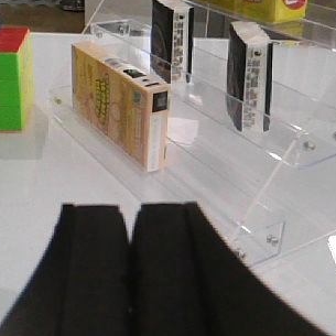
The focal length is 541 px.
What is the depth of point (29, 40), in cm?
61.6
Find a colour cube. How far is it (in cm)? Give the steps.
Location: (0, 79)
Edge pixels: (1, 28), (1, 131)
Apparent span = 131 − 28 = 103 px
Physical span ≈ 11.6 cm
Distance from the camera = focal length × physical span ÷ apparent span = 541 × 11.6 ÷ 103 = 60.9 cm
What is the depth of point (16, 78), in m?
0.558
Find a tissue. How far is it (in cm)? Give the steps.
Location: (250, 77)
Edge pixels: (247, 129), (251, 22)
Apparent span = √((251 − 247)² + (129 − 22)²) = 107 px
Physical span ≈ 8.4 cm
Distance from the camera = focal length × physical span ÷ apparent span = 541 × 8.4 ÷ 107 = 42.5 cm
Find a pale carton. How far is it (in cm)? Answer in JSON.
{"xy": [121, 105], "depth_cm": 51.6}
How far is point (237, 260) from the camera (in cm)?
9.3
